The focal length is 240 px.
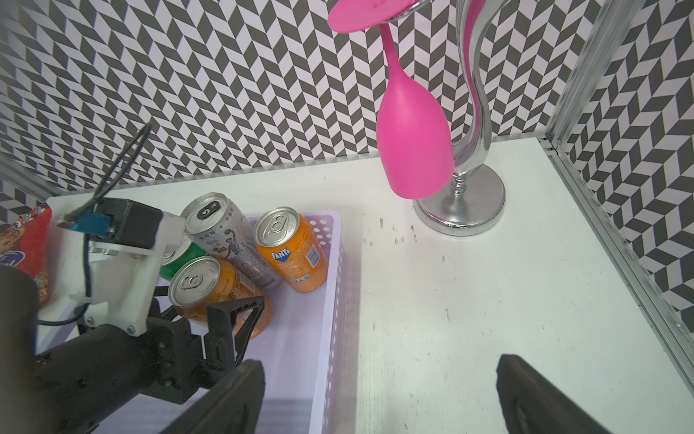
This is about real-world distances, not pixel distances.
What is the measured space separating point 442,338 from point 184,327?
27.0cm

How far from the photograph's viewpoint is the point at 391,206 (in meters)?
0.43

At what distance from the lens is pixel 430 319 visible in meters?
0.32

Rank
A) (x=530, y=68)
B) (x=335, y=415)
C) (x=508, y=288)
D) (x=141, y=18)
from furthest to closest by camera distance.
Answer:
(x=530, y=68) → (x=141, y=18) → (x=508, y=288) → (x=335, y=415)

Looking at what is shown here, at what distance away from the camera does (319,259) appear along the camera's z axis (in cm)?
32.8

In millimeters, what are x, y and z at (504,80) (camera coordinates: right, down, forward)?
(244, -243, 428)

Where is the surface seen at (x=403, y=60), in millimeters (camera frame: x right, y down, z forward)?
(62, -260, 404)

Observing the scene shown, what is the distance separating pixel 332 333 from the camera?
25.0cm

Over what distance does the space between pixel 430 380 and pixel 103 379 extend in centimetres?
28.3

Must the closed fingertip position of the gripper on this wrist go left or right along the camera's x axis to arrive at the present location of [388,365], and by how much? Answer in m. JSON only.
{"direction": "right", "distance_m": 0.027}

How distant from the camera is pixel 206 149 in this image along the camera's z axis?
0.51m

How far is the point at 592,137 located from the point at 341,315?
1.734 ft

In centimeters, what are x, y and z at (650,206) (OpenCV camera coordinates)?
(40.6, -2.9, 34.4)

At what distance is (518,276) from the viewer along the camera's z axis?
0.34m

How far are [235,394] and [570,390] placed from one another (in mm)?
338

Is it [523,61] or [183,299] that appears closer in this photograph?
[183,299]

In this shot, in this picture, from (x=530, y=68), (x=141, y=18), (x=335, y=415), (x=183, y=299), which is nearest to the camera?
(x=183, y=299)

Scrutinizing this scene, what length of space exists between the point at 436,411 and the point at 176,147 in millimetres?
631

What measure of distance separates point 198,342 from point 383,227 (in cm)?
28.1

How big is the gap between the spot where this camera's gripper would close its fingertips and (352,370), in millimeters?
227

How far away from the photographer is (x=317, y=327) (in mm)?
325

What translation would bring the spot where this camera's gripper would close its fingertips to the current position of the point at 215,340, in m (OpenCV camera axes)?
(-0.128, 0.039, 0.109)

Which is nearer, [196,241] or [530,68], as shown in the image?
[196,241]

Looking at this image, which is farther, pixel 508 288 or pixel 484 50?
pixel 484 50

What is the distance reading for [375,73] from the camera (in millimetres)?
418

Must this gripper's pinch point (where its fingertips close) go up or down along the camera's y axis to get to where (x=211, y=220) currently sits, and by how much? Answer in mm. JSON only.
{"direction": "up", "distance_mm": 58}

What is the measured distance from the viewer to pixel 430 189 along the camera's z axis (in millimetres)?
276
